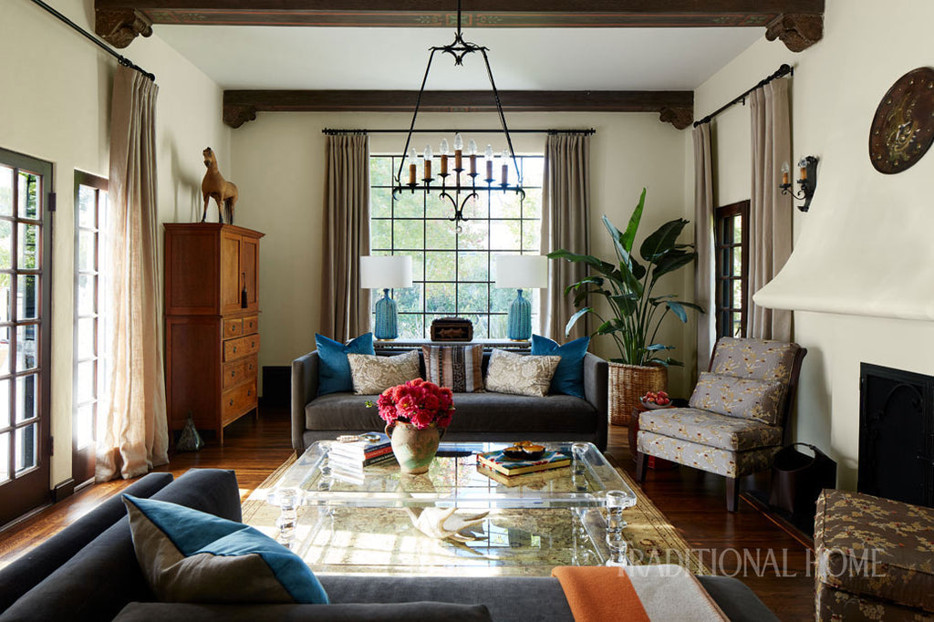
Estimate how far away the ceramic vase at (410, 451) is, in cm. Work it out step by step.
Endpoints: (386, 431), (441, 431)
Actual size ≈ 25.1 cm
Size in pixels = 441 - 386 = 55 px
Focal length ≈ 630 px
Depth = focal length * actual size / size in pixels = 630 * 25.1 / 55 = 287.5 cm
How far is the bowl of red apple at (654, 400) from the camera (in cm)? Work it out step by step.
Endpoints: (640, 402), (670, 399)
Actual size ≈ 21.0 cm
Size in pixels = sqrt((670 - 640)^2 + (402 - 399)^2) = 30 px
Depth = focal length * actual size / size in pixels = 630 * 21.0 / 30 = 441.0 cm
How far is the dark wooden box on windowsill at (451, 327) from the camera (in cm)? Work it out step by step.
Endpoints: (430, 329), (473, 329)
Actual size ≈ 36.9 cm
Size in pixels = 473 - 430 = 43 px
Depth = focal length * actual size / size in pixels = 630 * 36.9 / 43 = 540.6 cm
